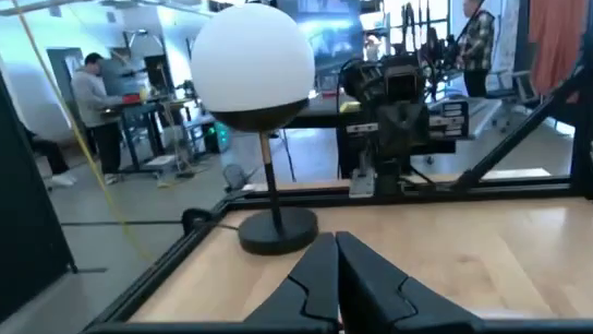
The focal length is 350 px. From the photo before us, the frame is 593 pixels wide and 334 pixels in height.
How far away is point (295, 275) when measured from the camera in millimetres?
75

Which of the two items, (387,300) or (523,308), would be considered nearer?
(387,300)

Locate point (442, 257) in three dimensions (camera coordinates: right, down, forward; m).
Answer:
(0.226, 0.140, 0.540)

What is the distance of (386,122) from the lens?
20.67 inches

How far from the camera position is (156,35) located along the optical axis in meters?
4.77

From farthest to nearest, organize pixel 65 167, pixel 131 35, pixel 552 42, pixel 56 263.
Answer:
pixel 131 35, pixel 65 167, pixel 552 42, pixel 56 263

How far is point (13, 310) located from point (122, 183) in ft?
8.16

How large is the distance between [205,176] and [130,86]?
138.3cm

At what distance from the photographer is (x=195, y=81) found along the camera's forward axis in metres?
0.55

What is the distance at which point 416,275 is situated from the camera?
505 millimetres

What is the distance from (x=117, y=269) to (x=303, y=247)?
7.033 ft

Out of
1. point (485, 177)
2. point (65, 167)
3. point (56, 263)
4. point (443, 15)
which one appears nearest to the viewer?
point (485, 177)

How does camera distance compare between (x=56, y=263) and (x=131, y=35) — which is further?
(x=131, y=35)

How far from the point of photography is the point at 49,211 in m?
2.33

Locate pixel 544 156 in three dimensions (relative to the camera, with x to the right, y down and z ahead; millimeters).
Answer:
(1868, -77, 2625)

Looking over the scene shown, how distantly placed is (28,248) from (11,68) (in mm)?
2735

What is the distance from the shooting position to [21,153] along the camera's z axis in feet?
7.12

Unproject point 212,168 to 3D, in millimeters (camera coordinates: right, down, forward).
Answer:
(-1059, 25, 4449)

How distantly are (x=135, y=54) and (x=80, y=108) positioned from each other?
107.0cm

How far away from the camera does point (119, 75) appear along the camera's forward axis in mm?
4133

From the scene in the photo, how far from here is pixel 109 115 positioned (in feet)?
13.49

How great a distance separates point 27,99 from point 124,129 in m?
1.03

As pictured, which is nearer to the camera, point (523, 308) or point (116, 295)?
point (523, 308)
